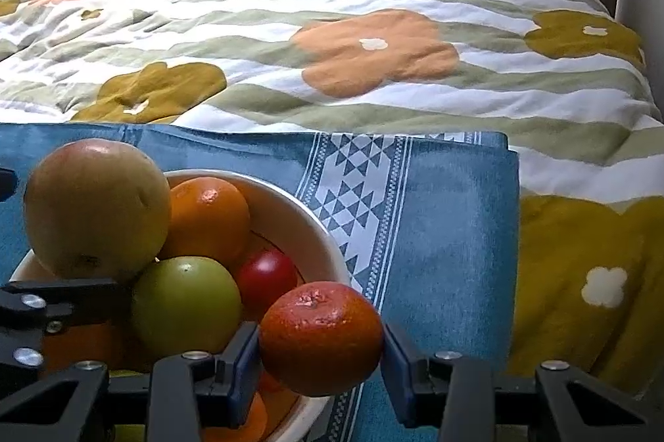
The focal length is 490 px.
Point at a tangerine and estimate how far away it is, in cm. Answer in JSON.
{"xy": [319, 334], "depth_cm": 12.5}
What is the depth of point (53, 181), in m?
0.20
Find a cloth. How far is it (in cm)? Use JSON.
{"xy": [418, 215], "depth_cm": 29.5}
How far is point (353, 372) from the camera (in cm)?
12.6
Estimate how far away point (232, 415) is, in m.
0.10
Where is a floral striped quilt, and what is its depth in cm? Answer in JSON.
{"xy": [389, 41], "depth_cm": 80.2}
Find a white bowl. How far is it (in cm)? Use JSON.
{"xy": [283, 221], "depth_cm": 27.1}
